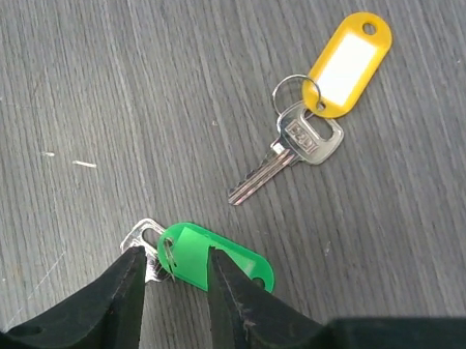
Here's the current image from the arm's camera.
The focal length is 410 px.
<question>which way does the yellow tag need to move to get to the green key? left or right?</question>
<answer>left</answer>
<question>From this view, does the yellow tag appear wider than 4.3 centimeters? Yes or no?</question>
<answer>no</answer>
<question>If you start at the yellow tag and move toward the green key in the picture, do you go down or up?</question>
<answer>down</answer>
